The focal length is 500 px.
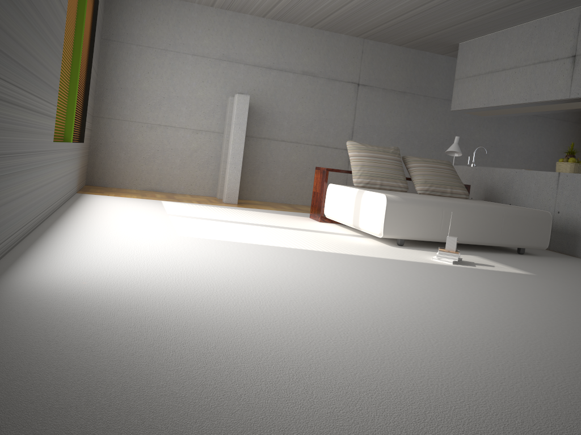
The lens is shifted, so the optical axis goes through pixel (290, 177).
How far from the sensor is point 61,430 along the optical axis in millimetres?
1241

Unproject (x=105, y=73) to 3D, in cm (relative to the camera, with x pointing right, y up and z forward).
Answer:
(-291, 164, 788)

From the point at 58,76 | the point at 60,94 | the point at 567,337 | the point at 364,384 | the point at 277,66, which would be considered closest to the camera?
the point at 364,384

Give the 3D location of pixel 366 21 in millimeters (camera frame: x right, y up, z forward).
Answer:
(1230, 2521, 8082)

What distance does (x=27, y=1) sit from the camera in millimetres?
2757

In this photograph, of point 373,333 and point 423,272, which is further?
point 423,272

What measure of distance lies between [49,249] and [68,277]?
70cm

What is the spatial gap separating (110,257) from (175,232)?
1243 mm

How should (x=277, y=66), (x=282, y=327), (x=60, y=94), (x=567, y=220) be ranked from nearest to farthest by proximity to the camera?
(x=282, y=327) < (x=60, y=94) < (x=567, y=220) < (x=277, y=66)

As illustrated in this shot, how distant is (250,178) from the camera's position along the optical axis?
8.69 meters

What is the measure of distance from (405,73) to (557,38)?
3110mm

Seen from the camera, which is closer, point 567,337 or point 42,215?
point 567,337

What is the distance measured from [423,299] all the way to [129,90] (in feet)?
20.9

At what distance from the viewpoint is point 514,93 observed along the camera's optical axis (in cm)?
733

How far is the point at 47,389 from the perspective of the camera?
4.69 ft

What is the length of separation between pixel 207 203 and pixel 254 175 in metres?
1.55

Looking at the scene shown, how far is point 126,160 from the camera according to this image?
26.4 ft

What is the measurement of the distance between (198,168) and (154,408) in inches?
282

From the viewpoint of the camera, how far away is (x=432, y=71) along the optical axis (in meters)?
9.64

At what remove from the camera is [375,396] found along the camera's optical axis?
1.64 m

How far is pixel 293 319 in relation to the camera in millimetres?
2346

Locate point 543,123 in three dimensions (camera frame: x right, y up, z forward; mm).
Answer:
(5311, 1139, 10516)

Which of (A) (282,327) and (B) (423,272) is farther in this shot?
(B) (423,272)
